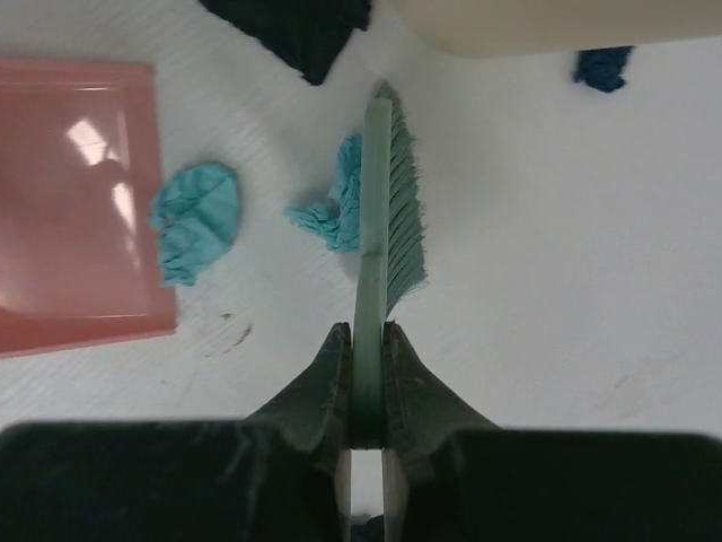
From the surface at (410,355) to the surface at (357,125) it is 17.9 centimeters.
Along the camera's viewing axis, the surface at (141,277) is 27.9 centimeters out.
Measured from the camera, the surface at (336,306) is 29.7 centimeters away.
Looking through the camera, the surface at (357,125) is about 26.3 centimeters away.
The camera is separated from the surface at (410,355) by 11.4 centimeters.
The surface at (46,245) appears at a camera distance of 26.7 centimeters.
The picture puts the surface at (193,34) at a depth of 24.1 centimeters.
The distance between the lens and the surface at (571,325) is 32.0 centimeters.
